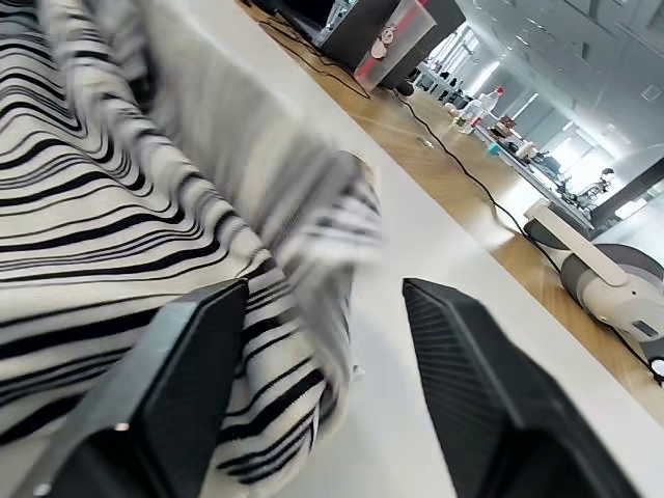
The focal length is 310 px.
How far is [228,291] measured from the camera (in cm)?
8.3

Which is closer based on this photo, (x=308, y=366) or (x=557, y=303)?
(x=308, y=366)

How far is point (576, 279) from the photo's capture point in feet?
1.578

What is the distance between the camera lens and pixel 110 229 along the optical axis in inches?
4.47

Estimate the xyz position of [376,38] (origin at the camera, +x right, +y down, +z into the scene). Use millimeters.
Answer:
(103, -496, 683)

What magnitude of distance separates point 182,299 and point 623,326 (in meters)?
0.588

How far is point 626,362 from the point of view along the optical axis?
1.413 feet

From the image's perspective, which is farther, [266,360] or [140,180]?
[140,180]

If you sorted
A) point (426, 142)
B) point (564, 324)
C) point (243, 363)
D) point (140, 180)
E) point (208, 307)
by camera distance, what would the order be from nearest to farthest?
1. point (208, 307)
2. point (243, 363)
3. point (140, 180)
4. point (564, 324)
5. point (426, 142)

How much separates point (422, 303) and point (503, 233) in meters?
0.521

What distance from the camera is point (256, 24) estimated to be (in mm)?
509

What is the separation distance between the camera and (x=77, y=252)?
0.329 ft

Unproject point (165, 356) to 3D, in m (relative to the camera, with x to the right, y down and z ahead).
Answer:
(-0.031, 0.017, 0.059)

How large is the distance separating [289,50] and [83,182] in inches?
20.37

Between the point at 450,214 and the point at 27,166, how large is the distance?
426 mm

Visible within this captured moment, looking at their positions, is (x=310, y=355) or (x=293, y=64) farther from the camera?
(x=293, y=64)

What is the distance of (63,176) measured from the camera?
0.119m

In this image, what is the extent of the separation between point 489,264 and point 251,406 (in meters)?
0.352

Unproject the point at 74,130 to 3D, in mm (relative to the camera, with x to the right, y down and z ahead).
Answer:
(-113, -62, 140)

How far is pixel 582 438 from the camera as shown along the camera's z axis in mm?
46

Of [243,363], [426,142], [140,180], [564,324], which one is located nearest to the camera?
[243,363]

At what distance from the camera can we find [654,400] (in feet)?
1.286
